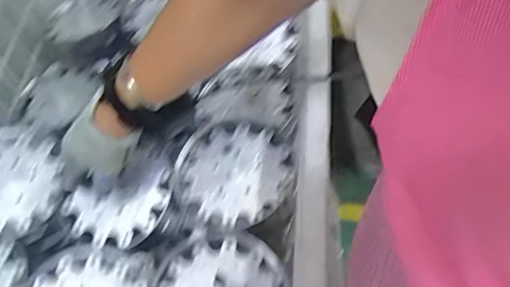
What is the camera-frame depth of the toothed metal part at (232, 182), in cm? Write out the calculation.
Edges: (170, 177), (294, 176)
Real size across the line of sight ≈ 16.5 cm
Size in pixels = sqrt((294 - 170)^2 + (177 - 176)^2) = 124 px
Focal length ≈ 490 px
Distance = focal length * real size / size in pixels = 490 * 16.5 / 124 = 65.2 cm
